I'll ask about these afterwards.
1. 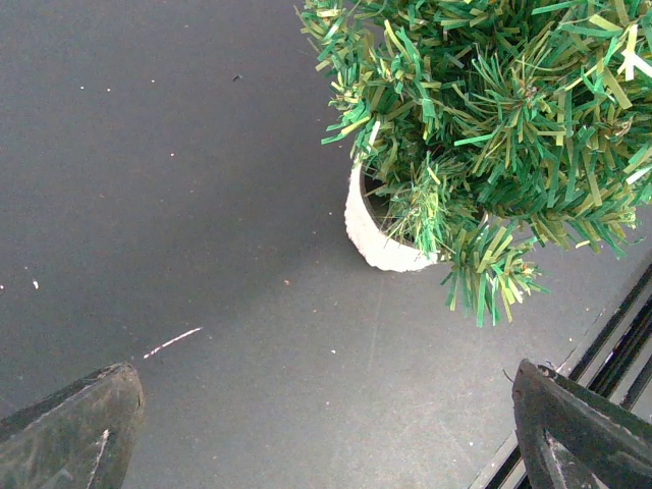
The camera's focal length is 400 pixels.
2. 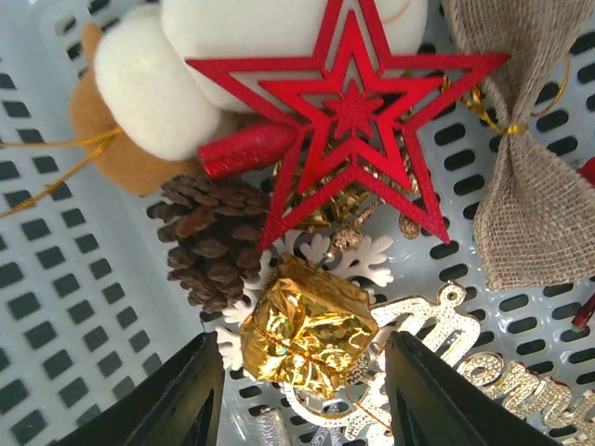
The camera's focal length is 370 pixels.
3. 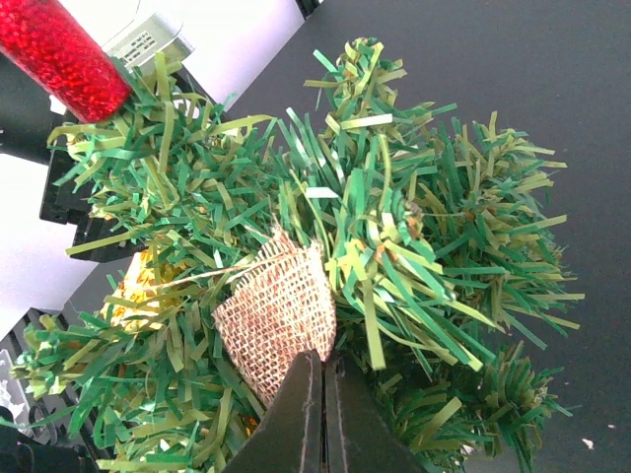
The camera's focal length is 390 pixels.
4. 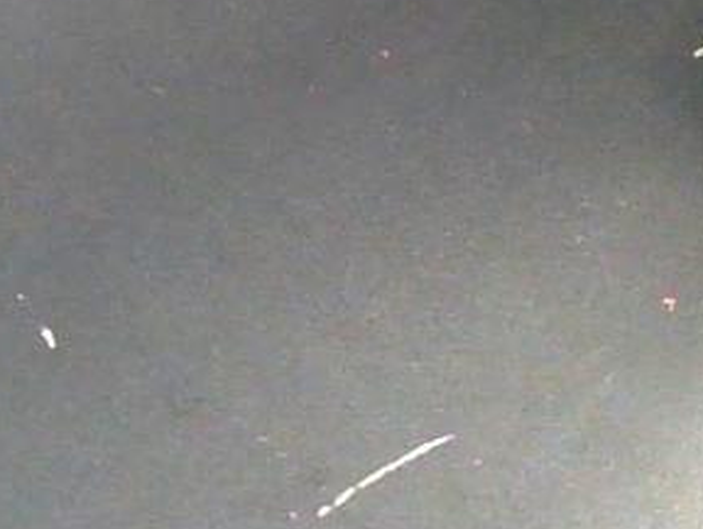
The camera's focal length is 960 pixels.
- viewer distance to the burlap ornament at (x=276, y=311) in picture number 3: 9 cm.
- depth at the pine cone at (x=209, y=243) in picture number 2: 10 cm.
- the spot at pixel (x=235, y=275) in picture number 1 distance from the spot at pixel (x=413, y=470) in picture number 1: 19 cm.
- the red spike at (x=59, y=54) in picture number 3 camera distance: 6 cm.
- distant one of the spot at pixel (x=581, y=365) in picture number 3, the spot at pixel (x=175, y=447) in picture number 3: The spot at pixel (x=581, y=365) in picture number 3.
